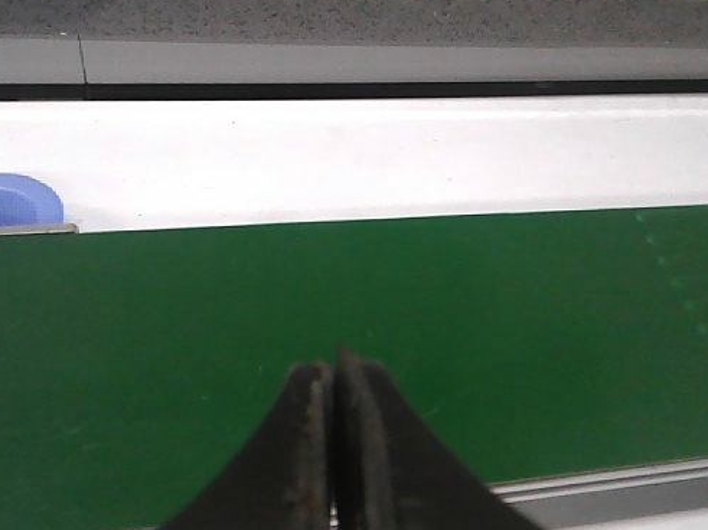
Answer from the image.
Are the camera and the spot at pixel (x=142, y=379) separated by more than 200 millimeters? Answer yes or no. Yes.
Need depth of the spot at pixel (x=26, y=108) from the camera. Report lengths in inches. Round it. 19 inches.
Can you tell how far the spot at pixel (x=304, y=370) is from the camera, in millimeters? 115 millimeters.
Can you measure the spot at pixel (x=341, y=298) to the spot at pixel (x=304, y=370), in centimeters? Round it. 23 centimeters.
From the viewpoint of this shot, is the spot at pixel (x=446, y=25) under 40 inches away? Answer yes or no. Yes.
